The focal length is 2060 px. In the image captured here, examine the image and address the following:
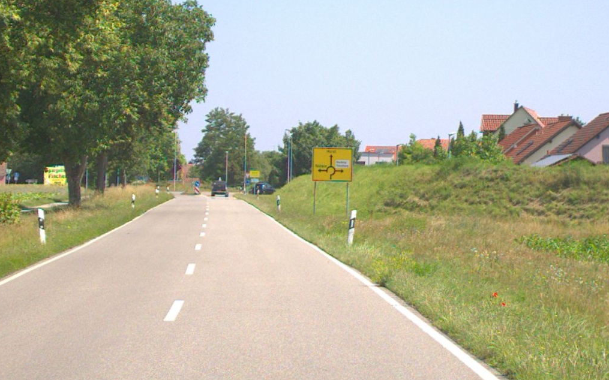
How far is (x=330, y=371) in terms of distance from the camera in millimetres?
16945

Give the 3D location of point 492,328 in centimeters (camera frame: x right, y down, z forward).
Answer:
(180, 131, 1952)

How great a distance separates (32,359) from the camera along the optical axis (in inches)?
714

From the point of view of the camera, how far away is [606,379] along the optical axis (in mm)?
13956

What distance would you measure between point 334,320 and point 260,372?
21.4 ft

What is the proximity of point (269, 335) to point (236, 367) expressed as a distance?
3447 mm

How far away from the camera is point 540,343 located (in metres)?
17.4

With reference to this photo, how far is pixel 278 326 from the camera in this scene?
73.1ft

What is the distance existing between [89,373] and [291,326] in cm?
565

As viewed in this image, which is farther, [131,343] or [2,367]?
[131,343]

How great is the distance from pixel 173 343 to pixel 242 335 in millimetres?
1082

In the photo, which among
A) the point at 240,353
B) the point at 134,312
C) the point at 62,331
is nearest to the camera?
the point at 240,353

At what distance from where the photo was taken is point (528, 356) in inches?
651

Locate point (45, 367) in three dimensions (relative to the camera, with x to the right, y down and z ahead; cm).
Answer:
(-220, 150, 1754)

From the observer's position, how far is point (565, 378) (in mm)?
14738

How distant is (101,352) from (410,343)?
3.00 metres

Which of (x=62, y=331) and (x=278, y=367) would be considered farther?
(x=62, y=331)

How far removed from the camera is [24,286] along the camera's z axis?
102 feet

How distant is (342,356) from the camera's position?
18.3 m

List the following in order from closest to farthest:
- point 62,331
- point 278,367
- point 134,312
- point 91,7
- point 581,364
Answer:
point 581,364, point 278,367, point 62,331, point 134,312, point 91,7

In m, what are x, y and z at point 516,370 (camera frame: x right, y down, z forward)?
(1.75, 1.48, 16.96)

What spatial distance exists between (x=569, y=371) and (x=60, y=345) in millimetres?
6330
